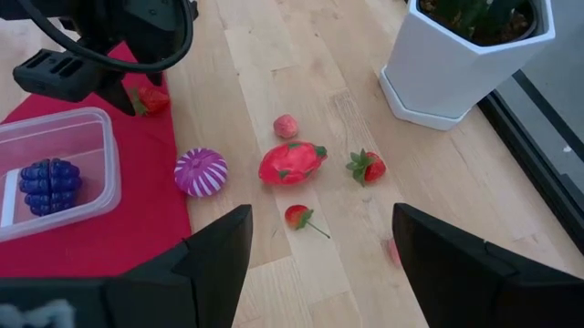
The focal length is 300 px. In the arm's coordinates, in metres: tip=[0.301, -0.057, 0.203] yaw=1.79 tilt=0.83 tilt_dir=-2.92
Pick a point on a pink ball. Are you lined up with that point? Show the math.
Pink ball: at (285, 125)
Where the gripper would land if it went straight down: (303, 279)
Gap right in the image ≈ -0.021 m
Gap up in the image ≈ 0.172 m
Image right, in the arm's axes = (cos(yaw), sin(yaw)) = (cos(1.79), sin(1.79)) = (-0.217, 0.976)
Image up, in the arm's axes = (-sin(yaw), cos(yaw)) = (-0.976, -0.217)
Move = gap right × image right + gap up × image up = -0.021 × (-0.217, 0.976) + 0.172 × (-0.976, -0.217) = (-0.163, -0.058) m
New position = tip + move = (0.301, -0.057) + (-0.163, -0.058) = (0.138, -0.115) m
Length of the move = √((-0.163)² + (-0.058)²) = 0.173 m
Lined up (within 0.02 m)? 0.173 ≥ 0.02, so no
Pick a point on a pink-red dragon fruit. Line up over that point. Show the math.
Pink-red dragon fruit: at (292, 163)
Where the gripper would land if it went straight down: (303, 279)
Gap right in the image ≈ -0.011 m
Gap up in the image ≈ 0.110 m
Image right, in the arm's axes = (cos(yaw), sin(yaw)) = (cos(1.79), sin(1.79)) = (-0.217, 0.976)
Image up, in the arm's axes = (-sin(yaw), cos(yaw)) = (-0.976, -0.217)
Move = gap right × image right + gap up × image up = -0.011 × (-0.217, 0.976) + 0.110 × (-0.976, -0.217) = (-0.105, -0.035) m
New position = tip + move = (0.301, -0.057) + (-0.105, -0.035) = (0.196, -0.092) m
Length of the move = √((-0.105)² + (-0.035)²) = 0.111 m
Lined up already (within 0.02 m)? 0.111 ≥ 0.02, so no
